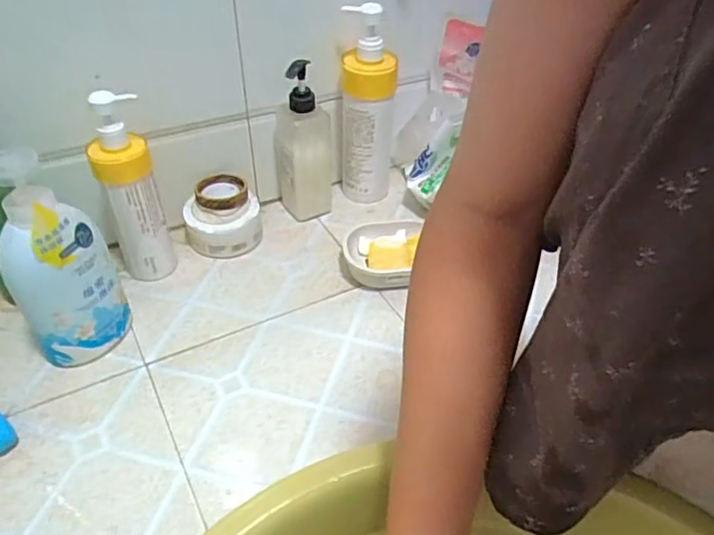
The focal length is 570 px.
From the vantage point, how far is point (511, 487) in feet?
1.018

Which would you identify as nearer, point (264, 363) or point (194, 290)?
point (264, 363)

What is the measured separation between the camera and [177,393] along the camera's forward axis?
0.633 m

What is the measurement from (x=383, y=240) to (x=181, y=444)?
1.250ft

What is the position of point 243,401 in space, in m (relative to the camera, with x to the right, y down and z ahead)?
(-0.124, 0.147, 0.624)

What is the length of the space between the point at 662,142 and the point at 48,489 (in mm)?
590

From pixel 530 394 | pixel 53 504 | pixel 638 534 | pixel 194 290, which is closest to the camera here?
pixel 530 394

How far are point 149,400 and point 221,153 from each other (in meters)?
0.366

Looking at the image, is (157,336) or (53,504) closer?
(53,504)

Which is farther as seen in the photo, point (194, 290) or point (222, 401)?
point (194, 290)

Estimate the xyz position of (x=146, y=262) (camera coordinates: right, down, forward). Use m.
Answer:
(-0.272, -0.007, 0.749)

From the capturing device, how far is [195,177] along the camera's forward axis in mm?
825

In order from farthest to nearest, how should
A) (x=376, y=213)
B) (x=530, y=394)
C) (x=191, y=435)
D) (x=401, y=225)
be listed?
(x=376, y=213) → (x=401, y=225) → (x=191, y=435) → (x=530, y=394)

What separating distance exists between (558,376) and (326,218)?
65.7 cm

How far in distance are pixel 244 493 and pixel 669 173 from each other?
0.488 meters

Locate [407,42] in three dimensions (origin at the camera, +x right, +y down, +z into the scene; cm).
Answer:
(9.6, -42.0, 109.1)

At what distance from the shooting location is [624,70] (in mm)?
201

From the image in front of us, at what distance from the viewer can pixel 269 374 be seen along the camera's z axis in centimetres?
65.6

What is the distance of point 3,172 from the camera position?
528 mm

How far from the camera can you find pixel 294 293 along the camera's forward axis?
0.766m

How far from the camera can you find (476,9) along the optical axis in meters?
1.124

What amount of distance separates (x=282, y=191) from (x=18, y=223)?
15.49 inches

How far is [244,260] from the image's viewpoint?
805 millimetres
